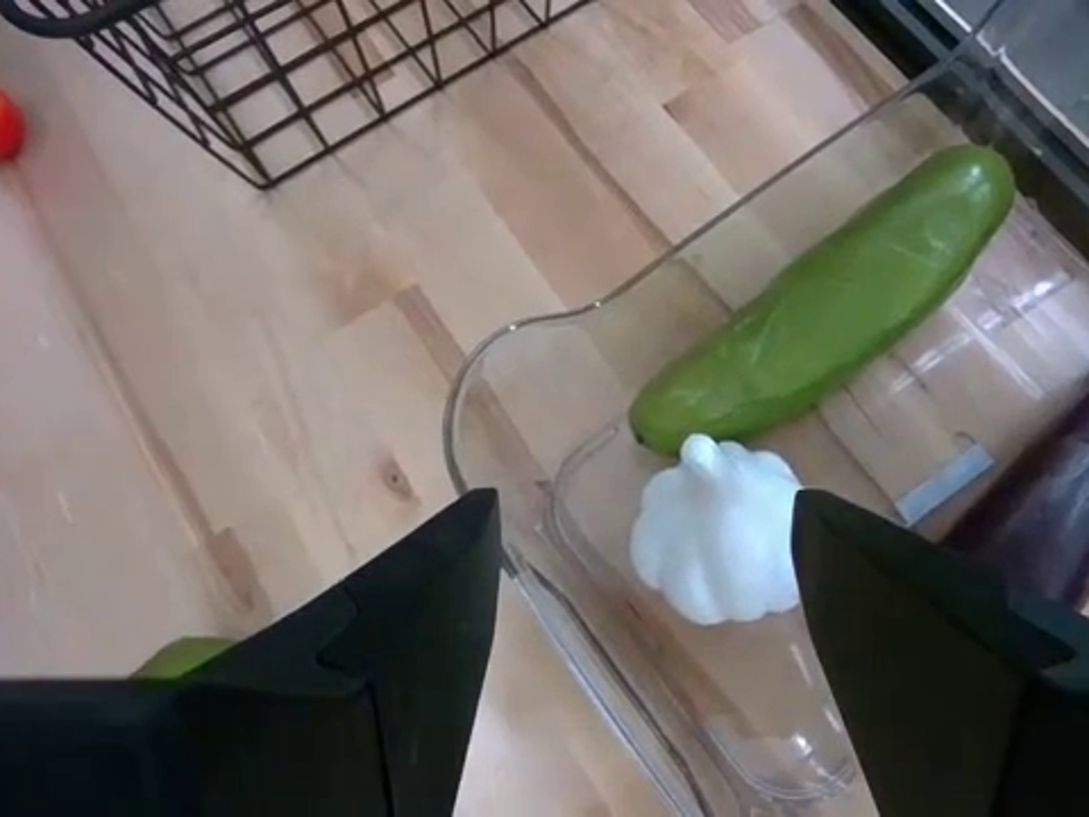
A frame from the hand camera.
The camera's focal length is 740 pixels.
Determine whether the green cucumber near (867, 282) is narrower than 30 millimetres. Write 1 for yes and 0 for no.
0
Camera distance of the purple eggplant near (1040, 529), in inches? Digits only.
8.9
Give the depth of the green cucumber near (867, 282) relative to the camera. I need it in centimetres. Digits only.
24.4
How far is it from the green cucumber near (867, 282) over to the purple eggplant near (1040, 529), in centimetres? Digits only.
9.4
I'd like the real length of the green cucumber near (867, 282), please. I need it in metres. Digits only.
0.157
